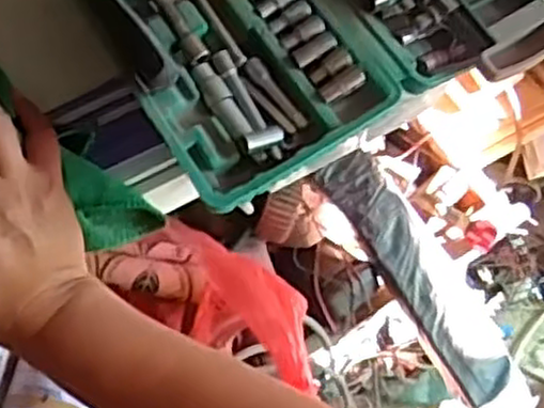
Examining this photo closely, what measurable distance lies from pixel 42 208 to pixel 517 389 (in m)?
1.238

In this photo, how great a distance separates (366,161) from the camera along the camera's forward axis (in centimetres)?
75.3

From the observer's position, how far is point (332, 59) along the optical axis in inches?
16.55

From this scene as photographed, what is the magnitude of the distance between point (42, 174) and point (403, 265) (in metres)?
0.411

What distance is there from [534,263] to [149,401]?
4.116 feet

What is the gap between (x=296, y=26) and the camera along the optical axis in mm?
427

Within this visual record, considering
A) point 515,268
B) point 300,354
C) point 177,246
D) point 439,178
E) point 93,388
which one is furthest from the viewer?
point 515,268

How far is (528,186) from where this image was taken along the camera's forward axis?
141.1 cm

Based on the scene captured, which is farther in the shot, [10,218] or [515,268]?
[515,268]

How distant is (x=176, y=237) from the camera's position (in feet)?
2.235

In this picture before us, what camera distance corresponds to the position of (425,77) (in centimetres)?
43.0

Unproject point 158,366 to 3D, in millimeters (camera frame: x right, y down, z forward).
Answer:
(-58, 82, 399)

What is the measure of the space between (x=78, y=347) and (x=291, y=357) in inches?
9.26

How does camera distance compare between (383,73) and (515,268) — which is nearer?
(383,73)

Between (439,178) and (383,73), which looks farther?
(439,178)

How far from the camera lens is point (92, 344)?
406mm

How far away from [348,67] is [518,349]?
1203mm

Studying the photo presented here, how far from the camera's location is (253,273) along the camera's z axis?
0.628 meters

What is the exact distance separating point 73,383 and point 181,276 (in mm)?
280

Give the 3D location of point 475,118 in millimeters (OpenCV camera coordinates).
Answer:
(242, -105, 967)

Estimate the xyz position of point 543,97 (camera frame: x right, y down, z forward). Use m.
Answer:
(0.335, -0.134, 1.007)

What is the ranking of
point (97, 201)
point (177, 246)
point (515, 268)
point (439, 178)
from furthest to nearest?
1. point (515, 268)
2. point (439, 178)
3. point (177, 246)
4. point (97, 201)

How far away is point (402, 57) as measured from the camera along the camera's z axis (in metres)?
0.427
